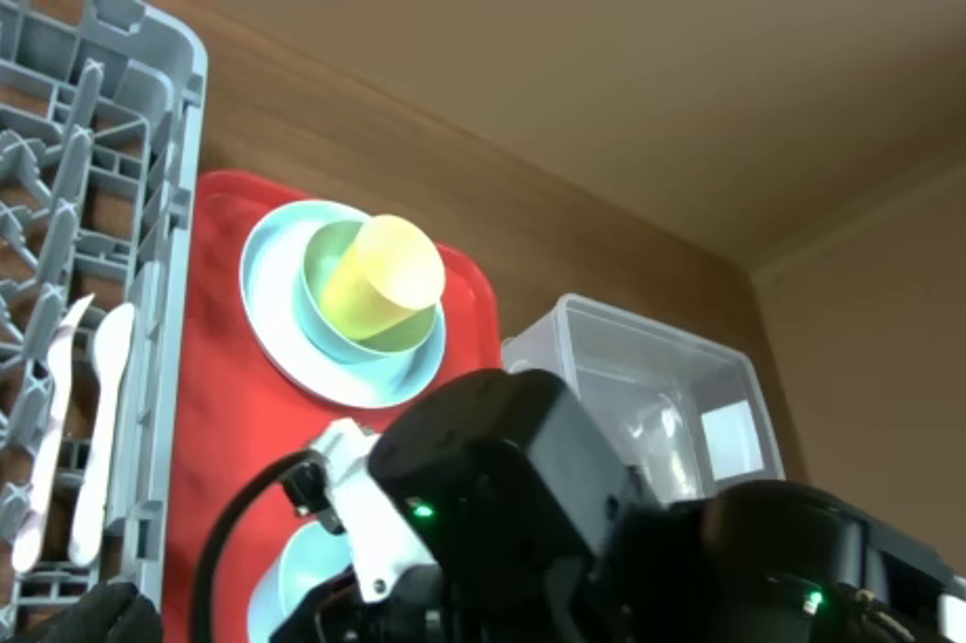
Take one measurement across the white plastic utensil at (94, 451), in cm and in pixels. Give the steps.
Actual span ≈ 14.8 cm
Endpoints: (78, 564), (116, 309)
Apparent span = sqrt((116 - 78)^2 + (564 - 309)^2) = 258 px
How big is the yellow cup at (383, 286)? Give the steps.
Actual span ≈ 9.9 cm
Endpoints: (349, 338), (421, 230)
Apparent span = sqrt((421 - 349)^2 + (338 - 230)^2) = 130 px
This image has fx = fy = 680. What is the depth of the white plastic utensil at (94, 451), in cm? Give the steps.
Depth = focal length * actual span / apparent span = 680 * 14.8 / 258 = 39.0 cm
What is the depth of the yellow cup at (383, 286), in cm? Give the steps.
Depth = focal length * actual span / apparent span = 680 * 9.9 / 130 = 51.8 cm
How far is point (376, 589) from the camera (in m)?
0.283
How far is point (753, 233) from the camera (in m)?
1.012
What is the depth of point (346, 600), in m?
0.284
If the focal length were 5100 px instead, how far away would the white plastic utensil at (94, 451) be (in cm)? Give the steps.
Depth = focal length * actual span / apparent span = 5100 * 14.8 / 258 = 292.6 cm
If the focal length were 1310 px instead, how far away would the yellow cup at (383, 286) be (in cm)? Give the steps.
Depth = focal length * actual span / apparent span = 1310 * 9.9 / 130 = 99.8 cm
